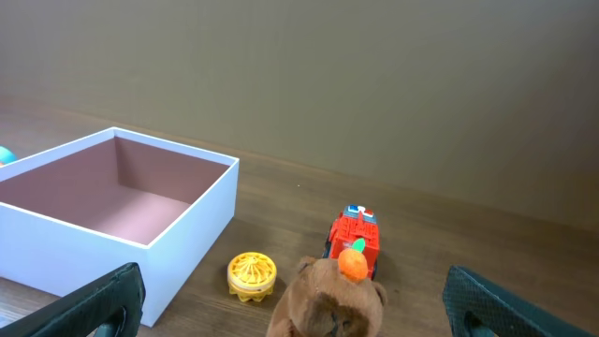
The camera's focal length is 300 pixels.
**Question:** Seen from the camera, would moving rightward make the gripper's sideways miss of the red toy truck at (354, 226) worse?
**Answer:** no

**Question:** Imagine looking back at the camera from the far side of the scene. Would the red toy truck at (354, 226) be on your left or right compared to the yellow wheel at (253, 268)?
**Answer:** left

